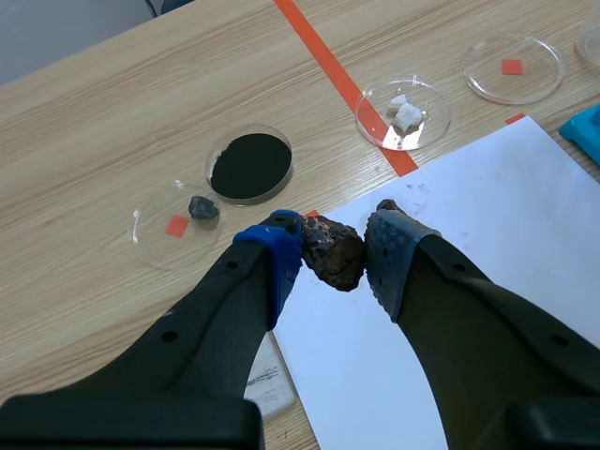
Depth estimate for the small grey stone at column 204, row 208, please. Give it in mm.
340 mm

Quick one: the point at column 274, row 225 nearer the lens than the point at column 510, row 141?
Yes

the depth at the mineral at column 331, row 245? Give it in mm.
144 mm

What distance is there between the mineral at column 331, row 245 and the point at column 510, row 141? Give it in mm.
280 mm

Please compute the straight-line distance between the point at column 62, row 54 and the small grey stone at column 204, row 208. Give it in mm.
889 mm

